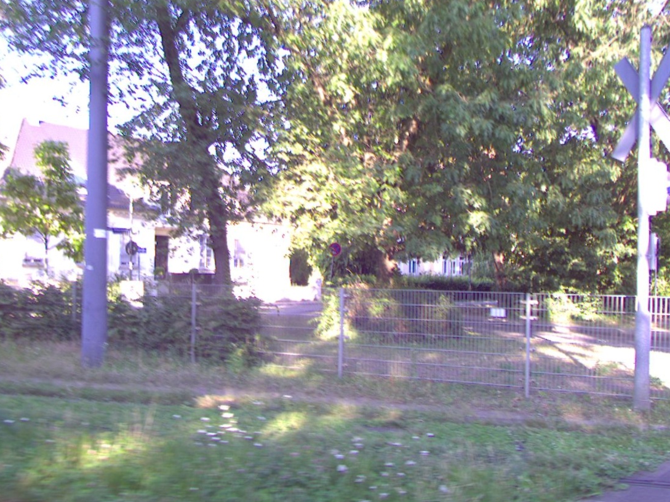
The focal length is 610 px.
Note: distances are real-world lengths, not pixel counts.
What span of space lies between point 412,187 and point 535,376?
567 cm

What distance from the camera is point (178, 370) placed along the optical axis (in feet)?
28.2

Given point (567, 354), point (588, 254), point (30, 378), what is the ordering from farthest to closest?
point (588, 254)
point (567, 354)
point (30, 378)

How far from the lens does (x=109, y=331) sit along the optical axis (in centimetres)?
1020

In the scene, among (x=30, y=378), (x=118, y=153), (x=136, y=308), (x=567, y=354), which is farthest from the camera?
(x=567, y=354)

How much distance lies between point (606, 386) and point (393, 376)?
2.82 meters

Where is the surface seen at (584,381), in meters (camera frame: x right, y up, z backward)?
(3.47, -1.77, -8.97)

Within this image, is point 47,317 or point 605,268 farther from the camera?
point 605,268

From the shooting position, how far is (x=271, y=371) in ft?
28.5

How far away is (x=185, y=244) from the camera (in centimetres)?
1456

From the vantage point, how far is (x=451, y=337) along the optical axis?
44.3 feet

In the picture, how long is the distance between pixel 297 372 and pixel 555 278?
1555 centimetres

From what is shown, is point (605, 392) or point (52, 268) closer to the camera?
point (605, 392)

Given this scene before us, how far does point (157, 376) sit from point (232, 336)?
1793 millimetres

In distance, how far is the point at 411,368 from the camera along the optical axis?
9.81 m

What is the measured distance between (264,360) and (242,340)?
0.73 m

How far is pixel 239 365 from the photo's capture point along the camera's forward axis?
8744 millimetres

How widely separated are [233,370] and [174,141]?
144 inches

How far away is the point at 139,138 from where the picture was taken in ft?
30.0

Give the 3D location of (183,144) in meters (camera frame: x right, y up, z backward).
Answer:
(-2.50, 1.69, -9.92)

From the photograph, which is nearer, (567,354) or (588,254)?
(567,354)

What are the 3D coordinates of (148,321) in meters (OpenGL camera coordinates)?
(-3.25, -1.17, -10.28)

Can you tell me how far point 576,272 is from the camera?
23.9m
